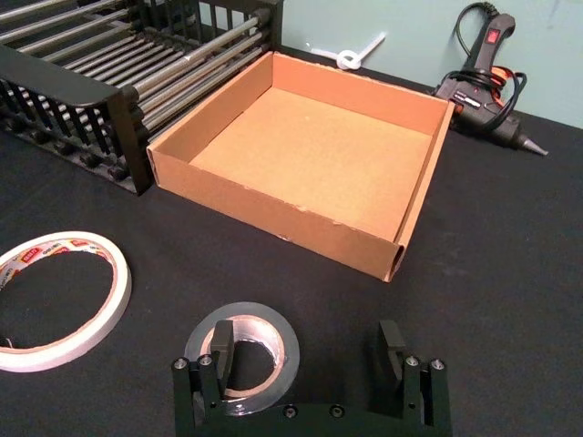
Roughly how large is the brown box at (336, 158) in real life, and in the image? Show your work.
Real size ≈ 19.9 cm
Endpoints: (202, 103), (425, 195)
Size in the image = sqrt((425 - 202)^2 + (195 - 103)^2) = 241 px
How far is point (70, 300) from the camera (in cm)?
22.4
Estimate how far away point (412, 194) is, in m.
0.309
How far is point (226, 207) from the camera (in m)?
0.275
